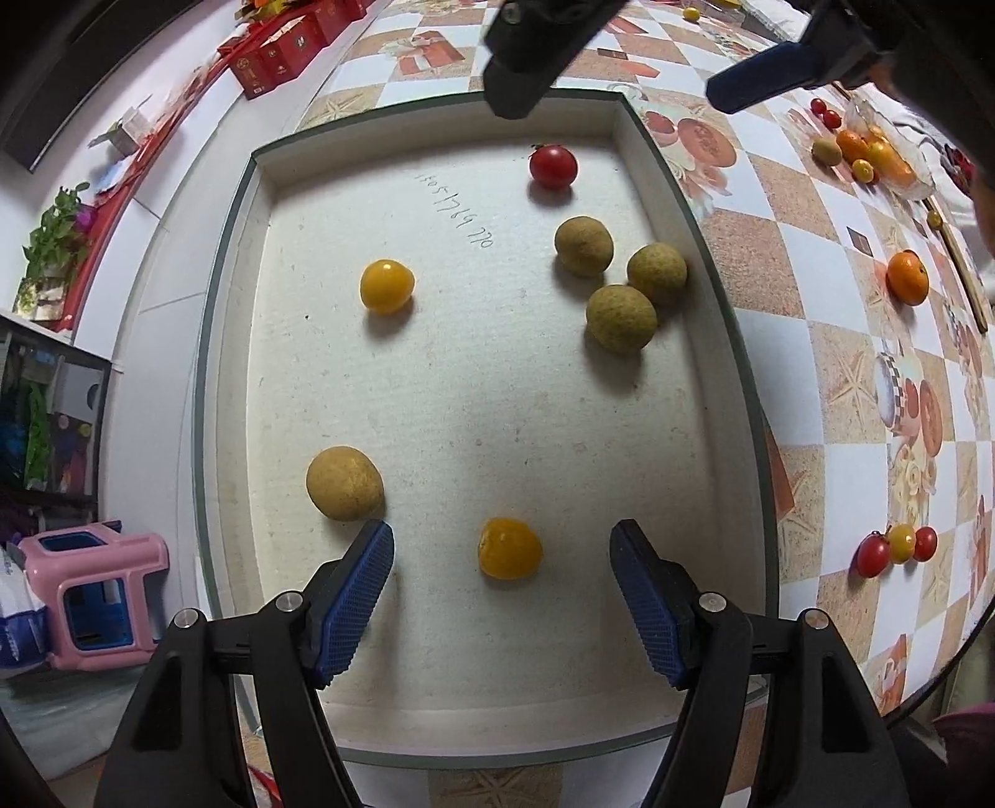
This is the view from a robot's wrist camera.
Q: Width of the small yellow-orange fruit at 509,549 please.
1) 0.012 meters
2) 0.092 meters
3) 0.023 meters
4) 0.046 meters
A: 3
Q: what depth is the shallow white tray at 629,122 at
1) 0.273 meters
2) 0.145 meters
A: 2
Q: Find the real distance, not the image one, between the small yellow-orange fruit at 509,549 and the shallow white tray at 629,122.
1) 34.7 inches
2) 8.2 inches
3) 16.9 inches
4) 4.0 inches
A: 2
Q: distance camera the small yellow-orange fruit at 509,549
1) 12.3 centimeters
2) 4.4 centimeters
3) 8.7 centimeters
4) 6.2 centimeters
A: 1
